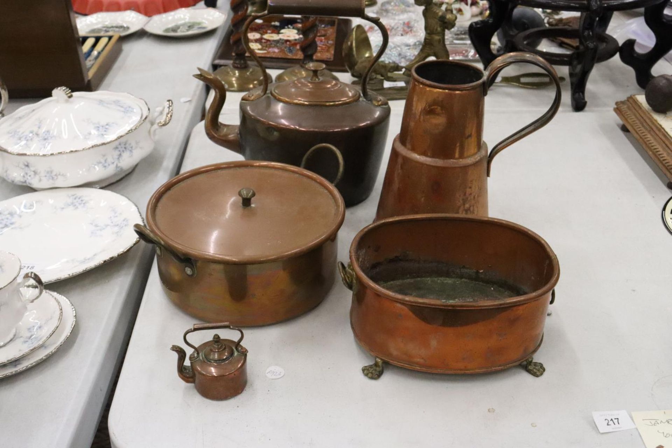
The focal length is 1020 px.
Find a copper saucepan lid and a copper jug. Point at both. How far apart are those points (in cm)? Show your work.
Copper saucepan lid: pixel (246, 211), depth ≈ 132.5 cm
Copper jug: pixel (449, 139), depth ≈ 135.8 cm
Offset across the image ≈ 28.4 cm
Depth offset = 135.8 - 132.5 = 3.3 cm
Total distance = √(offset across the image² + depth offset²) = √(28.4² + 3.3²) = 28.6 cm
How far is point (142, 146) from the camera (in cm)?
164.0
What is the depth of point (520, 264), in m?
1.347
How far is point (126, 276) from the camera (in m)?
1.438
